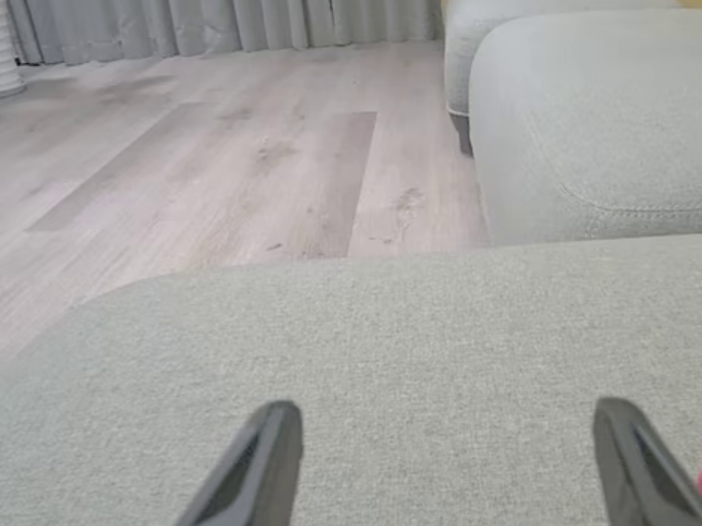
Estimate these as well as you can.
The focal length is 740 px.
<question>Need depth of point 230,45 from the camera. Answer in feet. Just the number.</question>
<answer>12.5</answer>
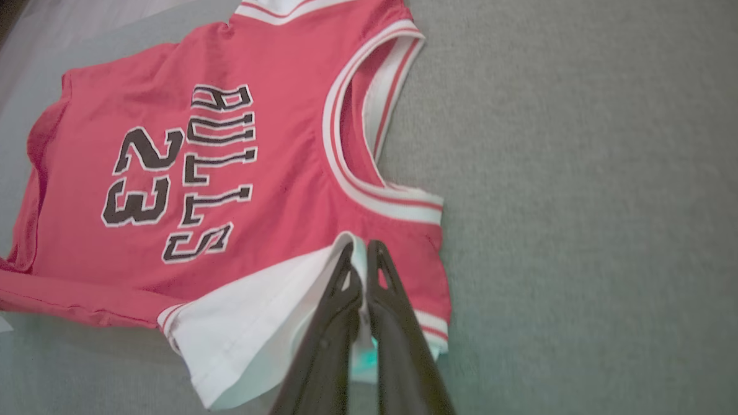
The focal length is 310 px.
<question>Need depth of point 692,56 from the camera. Answer in feet. Just the number.</question>
<answer>0.6</answer>
